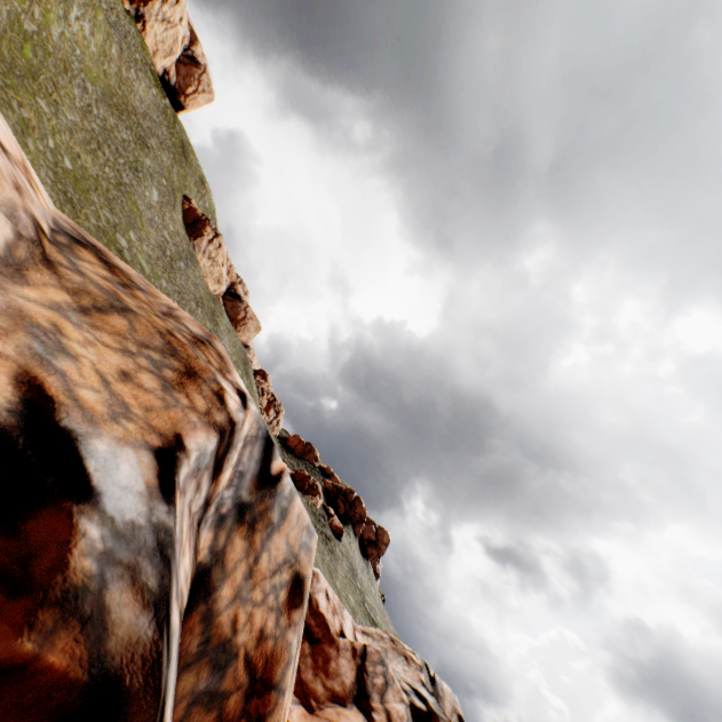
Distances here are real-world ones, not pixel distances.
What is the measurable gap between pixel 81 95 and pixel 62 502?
42571 millimetres

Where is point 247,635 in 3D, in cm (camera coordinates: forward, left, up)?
(490, 153, -368)

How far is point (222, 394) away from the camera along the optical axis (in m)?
4.69

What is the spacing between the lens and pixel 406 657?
597 inches

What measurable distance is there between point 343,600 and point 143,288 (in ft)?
149

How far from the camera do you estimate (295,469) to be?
204 ft

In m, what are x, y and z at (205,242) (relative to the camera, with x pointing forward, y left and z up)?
(58.21, 24.96, 18.96)

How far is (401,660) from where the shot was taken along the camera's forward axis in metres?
14.7

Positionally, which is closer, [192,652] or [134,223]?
[192,652]

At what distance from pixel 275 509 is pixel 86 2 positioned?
160ft

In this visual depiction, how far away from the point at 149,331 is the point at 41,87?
33.1 m

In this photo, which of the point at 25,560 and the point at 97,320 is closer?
the point at 25,560

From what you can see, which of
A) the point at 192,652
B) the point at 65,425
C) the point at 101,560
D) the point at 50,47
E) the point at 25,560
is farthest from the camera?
the point at 50,47

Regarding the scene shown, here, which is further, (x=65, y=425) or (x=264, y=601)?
(x=264, y=601)

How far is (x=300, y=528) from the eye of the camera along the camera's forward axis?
6.43 m

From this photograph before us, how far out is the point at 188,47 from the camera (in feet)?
218

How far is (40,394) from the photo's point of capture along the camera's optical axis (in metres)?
2.36

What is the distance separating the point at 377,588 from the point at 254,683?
229ft

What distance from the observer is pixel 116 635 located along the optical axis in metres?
2.00

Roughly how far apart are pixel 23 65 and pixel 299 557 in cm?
3386

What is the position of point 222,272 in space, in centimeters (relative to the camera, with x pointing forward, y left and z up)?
(6182, 2359, 1490)

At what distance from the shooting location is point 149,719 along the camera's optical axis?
196cm

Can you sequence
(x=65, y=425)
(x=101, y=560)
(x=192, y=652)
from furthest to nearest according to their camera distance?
(x=192, y=652) → (x=65, y=425) → (x=101, y=560)
